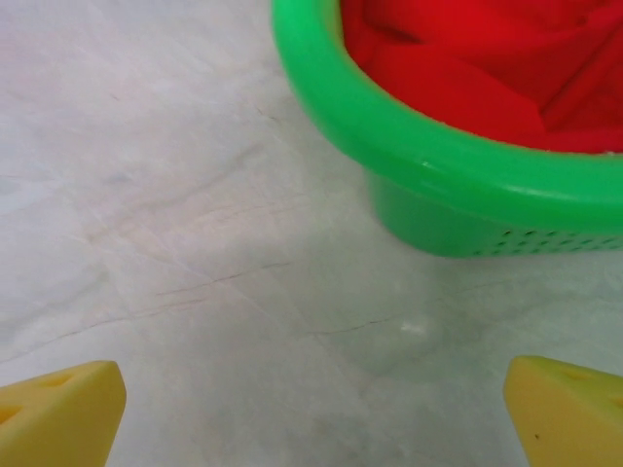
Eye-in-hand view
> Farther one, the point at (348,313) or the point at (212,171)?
The point at (212,171)
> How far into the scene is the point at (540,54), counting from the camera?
13.5 centimeters
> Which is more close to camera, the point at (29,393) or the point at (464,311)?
The point at (29,393)
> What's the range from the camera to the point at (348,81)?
7.8 centimeters
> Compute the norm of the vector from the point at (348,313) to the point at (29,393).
10.8 centimeters
